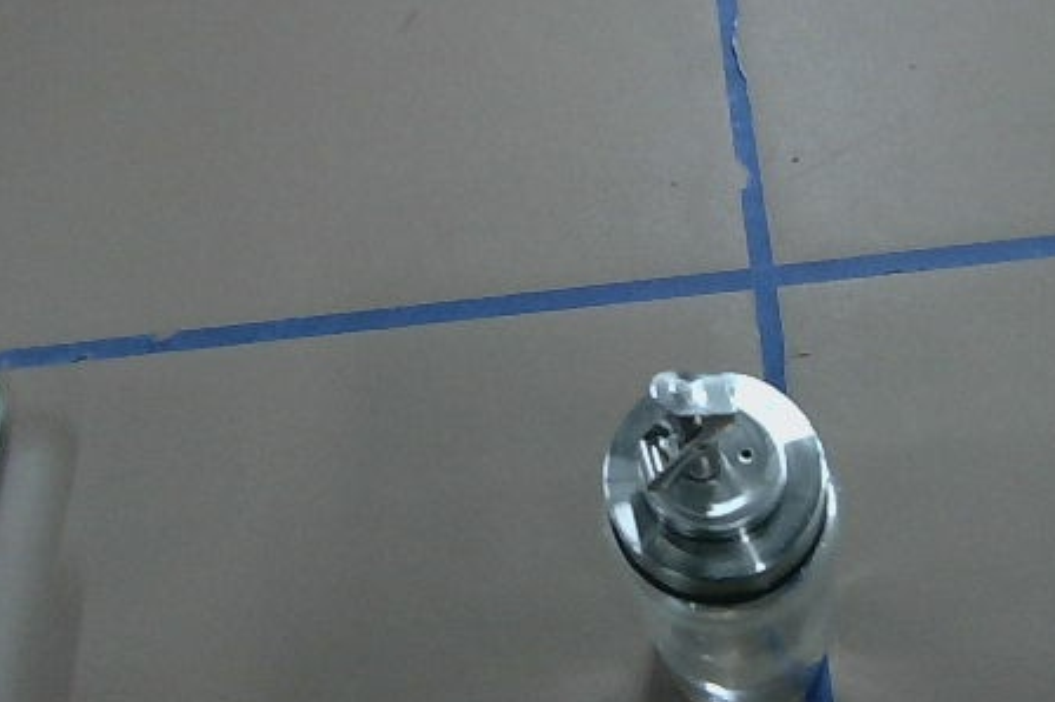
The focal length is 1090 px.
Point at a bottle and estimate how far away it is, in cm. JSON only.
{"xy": [719, 493], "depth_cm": 23.8}
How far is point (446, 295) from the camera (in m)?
0.469
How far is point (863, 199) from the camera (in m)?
0.471
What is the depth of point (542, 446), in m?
0.434
